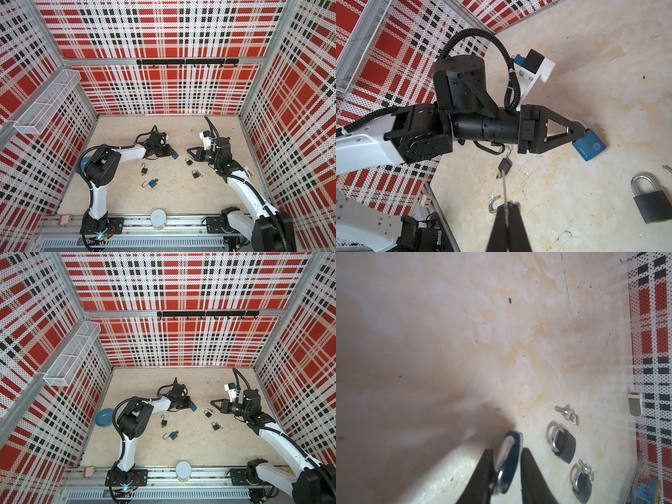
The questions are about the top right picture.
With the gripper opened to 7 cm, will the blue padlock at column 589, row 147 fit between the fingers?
Yes

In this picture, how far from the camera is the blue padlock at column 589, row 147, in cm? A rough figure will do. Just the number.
26

